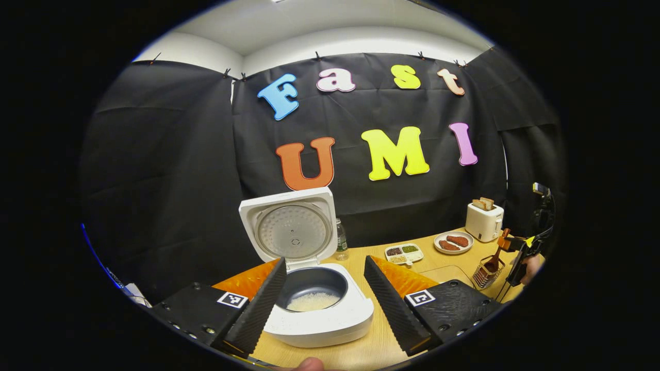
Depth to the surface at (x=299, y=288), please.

Somewhere near 38.0 centimetres.

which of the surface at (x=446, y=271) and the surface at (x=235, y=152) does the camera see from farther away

I'd go with the surface at (x=235, y=152).

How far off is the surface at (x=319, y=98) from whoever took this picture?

That's 79.1 centimetres.

